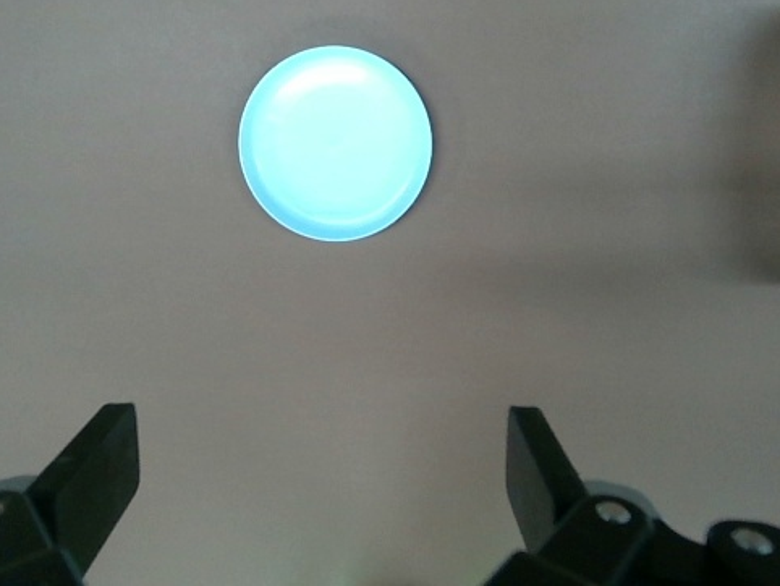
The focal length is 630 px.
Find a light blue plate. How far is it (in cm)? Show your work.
Pixel: (335, 128)
Edge pixels: (335, 46), (335, 240)
Size in pixels = 240 - 46 = 194 px
Real size ≈ 18.5 cm
Depth = focal length · real size / size in pixels = 630 · 18.5 / 194 = 60.1 cm
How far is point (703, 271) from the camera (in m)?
0.600
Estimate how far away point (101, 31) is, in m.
0.620
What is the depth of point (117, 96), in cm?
62.9
